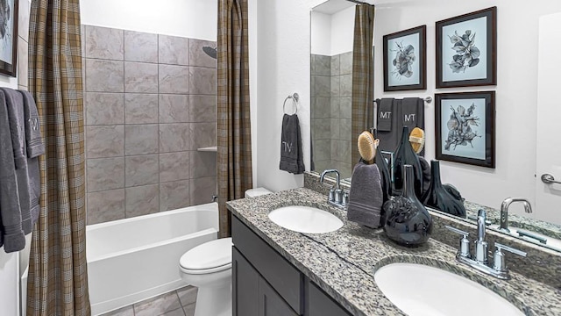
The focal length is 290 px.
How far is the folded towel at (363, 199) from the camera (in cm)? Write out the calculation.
Endpoints: (371, 163), (364, 226)
True size ≈ 24.1 cm
Size in pixels = √((371 - 364)² + (226 - 163)²) = 63 px
Depth = focal length × true size / size in pixels = 290 × 24.1 / 63 = 110.9 cm
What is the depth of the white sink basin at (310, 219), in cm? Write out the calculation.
Endpoints: (268, 215), (343, 224)
True size ≈ 38.2 cm
Size in pixels = √((343 - 268)² + (224 - 215)²) = 76 px
Depth = focal length × true size / size in pixels = 290 × 38.2 / 76 = 145.8 cm
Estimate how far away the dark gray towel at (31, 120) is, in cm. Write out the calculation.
Endpoints: (27, 91), (36, 157)
True size ≈ 29.9 cm
Size in pixels = √((36 - 27)² + (157 - 91)²) = 67 px
Depth = focal length × true size / size in pixels = 290 × 29.9 / 67 = 129.4 cm
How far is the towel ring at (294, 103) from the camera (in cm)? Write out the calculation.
Endpoints: (294, 92), (294, 114)
True size ≈ 15.1 cm
Size in pixels = 114 - 92 = 22 px
Depth = focal length × true size / size in pixels = 290 × 15.1 / 22 = 199.0 cm
